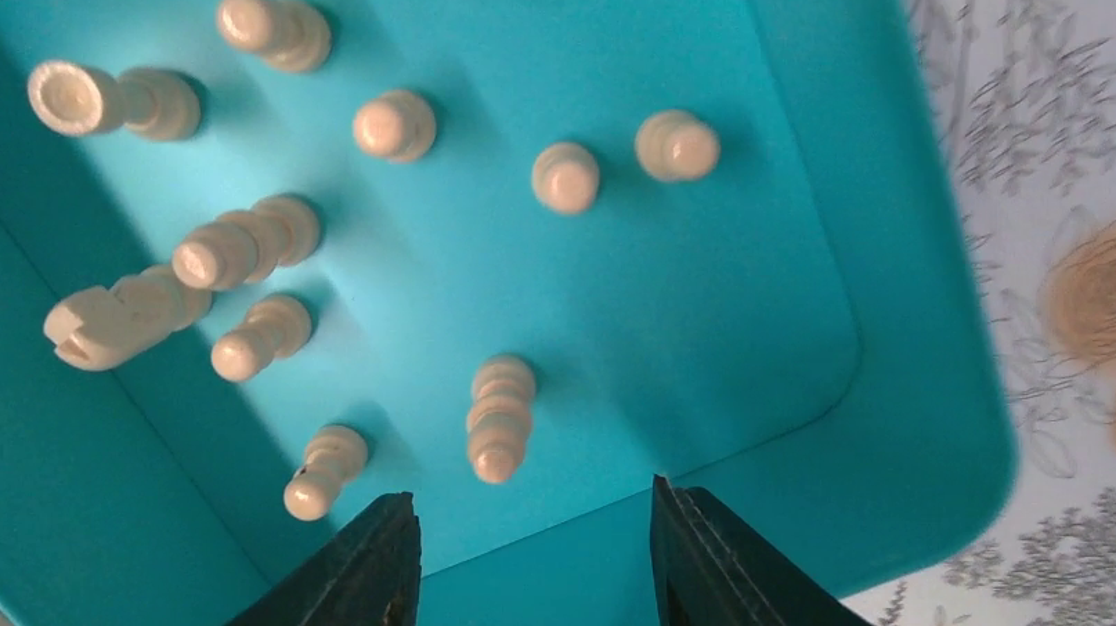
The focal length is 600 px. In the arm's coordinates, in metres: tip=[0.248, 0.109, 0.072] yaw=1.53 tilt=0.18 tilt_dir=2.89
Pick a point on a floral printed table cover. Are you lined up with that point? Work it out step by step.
Floral printed table cover: at (1015, 32)
Where the gripper would land: (542, 385)
Error right in the image ≈ 0.110 m
Error up in the image ≈ 0.083 m
Image right, in the arm's axes = (cos(yaw), sin(yaw)) = (cos(1.53), sin(1.53)) = (0.041, 0.999)
Image up, in the arm's axes = (-sin(yaw), cos(yaw)) = (-0.999, 0.041)
Move = error right × image right + error up × image up = 0.110 × (0.041, 0.999) + 0.083 × (-0.999, 0.041) = (-0.078, 0.113) m
New position = tip + move = (0.248, 0.109) + (-0.078, 0.113) = (0.170, 0.222) m
Length of the move = √((-0.078)² + 0.113²) = 0.137 m
Lined up (within 0.02 m)? 0.137 ≥ 0.02, so no
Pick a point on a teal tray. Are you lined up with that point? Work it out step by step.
Teal tray: at (739, 315)
Where the gripper would land: (542, 385)
Error right in the image ≈ 0.050 m
Error up in the image ≈ 0.016 m
Image right, in the arm's axes = (cos(yaw), sin(yaw)) = (cos(1.53), sin(1.53)) = (0.041, 0.999)
Image up, in the arm's axes = (-sin(yaw), cos(yaw)) = (-0.999, 0.041)
Move = error right × image right + error up × image up = 0.050 × (0.041, 0.999) + 0.016 × (-0.999, 0.041) = (-0.014, 0.051) m
New position = tip + move = (0.248, 0.109) + (-0.014, 0.051) = (0.234, 0.160) m
Length of the move = √((-0.014)² + 0.051²) = 0.053 m
Lined up (within 0.02 m)? 0.053 ≥ 0.02, so no
